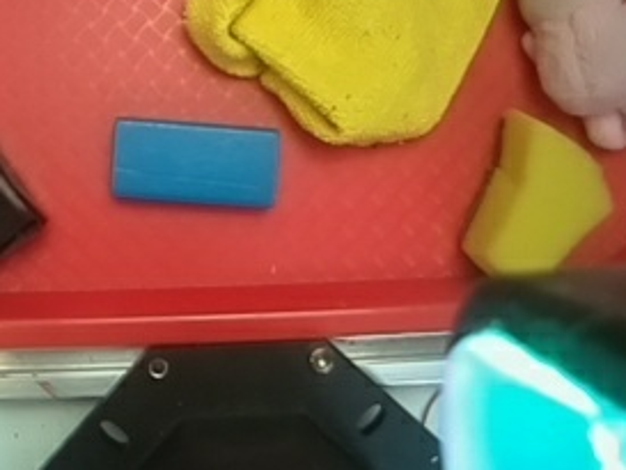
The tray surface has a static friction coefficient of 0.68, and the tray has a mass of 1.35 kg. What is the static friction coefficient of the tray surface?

The static friction coefficient of the tray surface is 0.68.

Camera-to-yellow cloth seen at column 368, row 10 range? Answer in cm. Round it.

29 centimeters

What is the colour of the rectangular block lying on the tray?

The rectangular block is blue.

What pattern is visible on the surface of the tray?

The surface of the tray has a crosshatched, diamond-like pattern.

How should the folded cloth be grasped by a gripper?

Pinch a raised fold firmly.

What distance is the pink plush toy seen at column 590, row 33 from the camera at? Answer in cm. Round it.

30 centimeters

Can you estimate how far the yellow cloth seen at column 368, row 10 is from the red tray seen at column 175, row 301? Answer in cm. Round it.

13 centimeters

